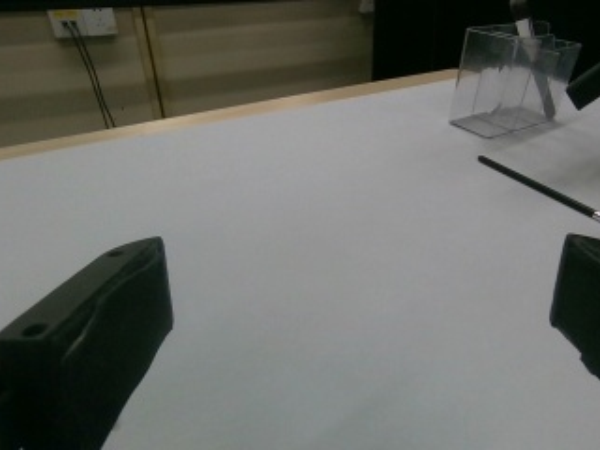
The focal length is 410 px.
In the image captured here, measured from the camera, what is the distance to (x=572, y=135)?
0.432 meters

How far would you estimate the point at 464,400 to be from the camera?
0.596 feet

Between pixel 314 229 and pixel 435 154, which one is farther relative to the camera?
pixel 435 154

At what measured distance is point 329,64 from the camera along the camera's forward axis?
1769mm

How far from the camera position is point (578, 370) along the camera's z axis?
0.193 m

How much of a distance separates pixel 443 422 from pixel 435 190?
0.205 meters

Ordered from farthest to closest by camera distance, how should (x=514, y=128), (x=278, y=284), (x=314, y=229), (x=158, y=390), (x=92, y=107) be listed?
(x=92, y=107) > (x=514, y=128) > (x=314, y=229) > (x=278, y=284) > (x=158, y=390)

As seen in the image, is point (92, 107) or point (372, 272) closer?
point (372, 272)

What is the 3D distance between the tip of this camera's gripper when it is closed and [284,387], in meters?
0.105

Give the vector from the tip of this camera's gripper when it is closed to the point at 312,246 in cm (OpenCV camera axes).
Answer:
(-0.7, 0.7, 16.2)

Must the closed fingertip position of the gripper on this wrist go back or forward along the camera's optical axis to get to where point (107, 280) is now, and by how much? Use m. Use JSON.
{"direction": "back", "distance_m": 0.040}

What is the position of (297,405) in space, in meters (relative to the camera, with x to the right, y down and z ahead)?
(-0.001, 0.081, 0.182)

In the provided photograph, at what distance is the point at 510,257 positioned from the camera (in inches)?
10.40

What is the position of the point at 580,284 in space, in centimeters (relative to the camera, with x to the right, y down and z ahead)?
(5.7, 1.2, 7.9)

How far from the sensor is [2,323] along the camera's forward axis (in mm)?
222

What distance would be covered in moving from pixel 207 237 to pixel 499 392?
0.198 m

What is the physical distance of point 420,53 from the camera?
4.393 feet

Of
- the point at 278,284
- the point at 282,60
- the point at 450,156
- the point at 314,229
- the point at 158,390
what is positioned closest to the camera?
the point at 158,390

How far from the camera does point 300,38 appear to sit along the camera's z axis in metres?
1.646

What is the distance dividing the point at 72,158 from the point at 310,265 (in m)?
0.260

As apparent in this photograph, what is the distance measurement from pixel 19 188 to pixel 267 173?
19.8 cm

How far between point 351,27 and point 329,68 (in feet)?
0.642

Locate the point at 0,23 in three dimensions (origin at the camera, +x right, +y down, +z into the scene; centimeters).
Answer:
(-81.5, -55.1, 115.0)

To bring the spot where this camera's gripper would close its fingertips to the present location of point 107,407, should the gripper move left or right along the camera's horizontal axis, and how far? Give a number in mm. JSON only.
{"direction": "left", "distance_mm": 49}

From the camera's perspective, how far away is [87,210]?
0.311m

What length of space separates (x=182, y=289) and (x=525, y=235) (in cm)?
23.7
